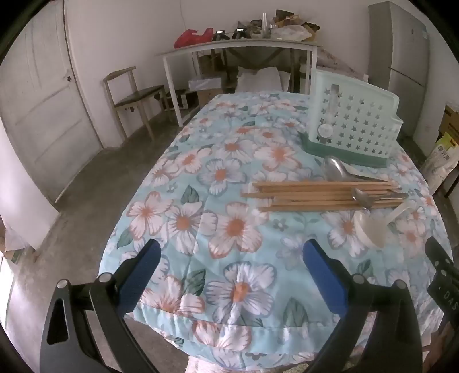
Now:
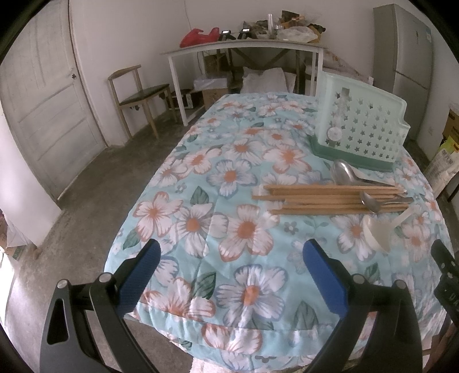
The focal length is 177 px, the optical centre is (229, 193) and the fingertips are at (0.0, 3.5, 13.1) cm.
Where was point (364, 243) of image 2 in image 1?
[356, 240]
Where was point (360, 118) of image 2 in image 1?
[351, 115]
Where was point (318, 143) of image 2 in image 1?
[309, 140]
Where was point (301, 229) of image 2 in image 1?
[290, 225]
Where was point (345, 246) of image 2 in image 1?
[336, 242]
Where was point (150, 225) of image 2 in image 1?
[142, 224]
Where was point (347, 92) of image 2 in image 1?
[337, 88]
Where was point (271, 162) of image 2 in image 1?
[261, 160]
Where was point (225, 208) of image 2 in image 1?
[215, 206]
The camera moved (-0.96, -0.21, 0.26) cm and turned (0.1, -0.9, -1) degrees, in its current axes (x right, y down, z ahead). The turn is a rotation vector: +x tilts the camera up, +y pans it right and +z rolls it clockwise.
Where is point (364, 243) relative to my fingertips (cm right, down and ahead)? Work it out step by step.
In image 1: (356, 240)
Lens distortion: too large to triangulate
Depth by eye: about 15.9 cm
Right of the camera: about 16.1 cm
Down from the camera: about 6.0 cm
From the fingertips = (right, down, depth) - fingertips = (16.1, 6.0, 15.9) - (0.0, 3.5, 13.1) = (16.1, 2.5, 2.8) cm
Between the fingers? no
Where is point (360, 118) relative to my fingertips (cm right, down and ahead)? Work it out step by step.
In image 1: (351, 115)
Lens distortion: too large to triangulate
Depth by eye: about 19.9 cm
Right of the camera: about 20.2 cm
Down from the camera: about -11.5 cm
From the fingertips = (right, down, depth) - fingertips = (20.2, -11.5, 19.9) - (0.0, 3.5, 13.1) = (20.2, -15.0, 6.8) cm
Between the fingers? no
